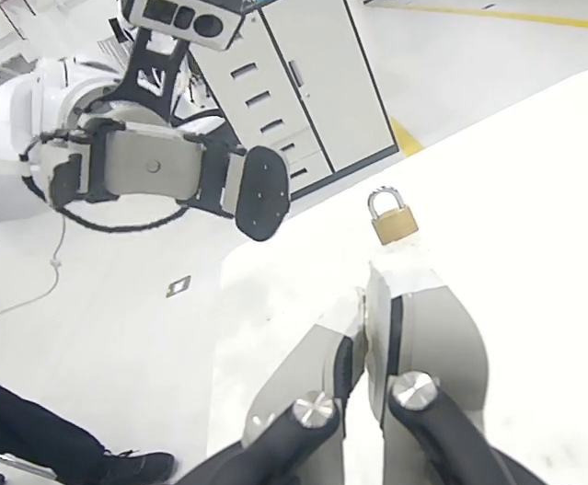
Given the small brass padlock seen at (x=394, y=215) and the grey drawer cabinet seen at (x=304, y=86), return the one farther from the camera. grey drawer cabinet
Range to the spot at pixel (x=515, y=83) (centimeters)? 254.3
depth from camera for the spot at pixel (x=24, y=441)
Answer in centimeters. 107.2
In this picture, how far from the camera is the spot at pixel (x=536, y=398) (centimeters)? 26.3
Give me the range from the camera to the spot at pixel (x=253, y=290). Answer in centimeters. 54.9
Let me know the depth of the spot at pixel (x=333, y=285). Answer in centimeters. 47.4
